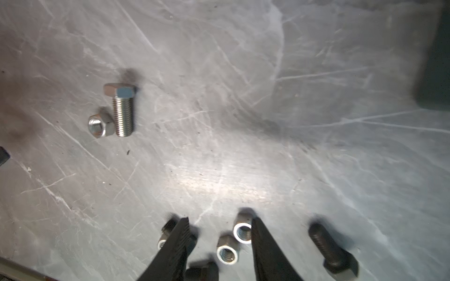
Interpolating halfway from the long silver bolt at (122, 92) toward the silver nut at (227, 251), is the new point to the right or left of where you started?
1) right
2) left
1

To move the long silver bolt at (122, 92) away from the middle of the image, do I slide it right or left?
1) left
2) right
1

